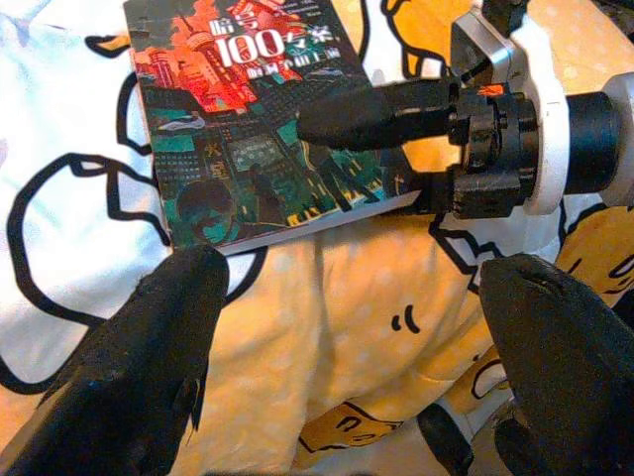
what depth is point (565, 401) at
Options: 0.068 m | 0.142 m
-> 0.068 m
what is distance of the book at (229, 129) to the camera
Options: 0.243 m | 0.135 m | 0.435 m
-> 0.243 m
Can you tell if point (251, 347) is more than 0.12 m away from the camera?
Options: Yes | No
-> Yes
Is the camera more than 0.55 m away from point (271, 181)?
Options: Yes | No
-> No
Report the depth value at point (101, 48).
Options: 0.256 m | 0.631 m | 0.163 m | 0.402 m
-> 0.256 m
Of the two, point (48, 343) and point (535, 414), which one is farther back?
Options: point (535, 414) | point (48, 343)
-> point (48, 343)
